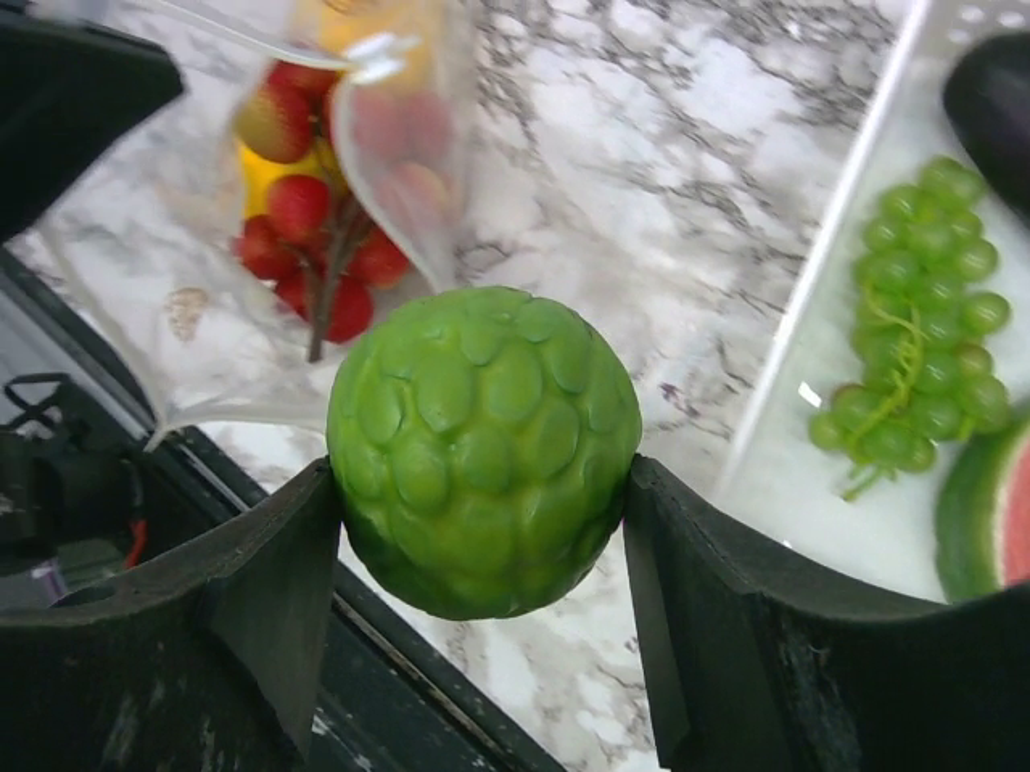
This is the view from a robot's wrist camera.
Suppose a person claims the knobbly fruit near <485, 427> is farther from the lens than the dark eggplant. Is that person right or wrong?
wrong
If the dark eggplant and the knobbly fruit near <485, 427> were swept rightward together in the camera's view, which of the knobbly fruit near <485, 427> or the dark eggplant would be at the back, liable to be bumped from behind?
the knobbly fruit
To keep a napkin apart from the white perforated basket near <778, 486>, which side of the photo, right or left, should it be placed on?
left
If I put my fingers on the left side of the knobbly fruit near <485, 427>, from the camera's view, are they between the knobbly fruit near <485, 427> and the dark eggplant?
no
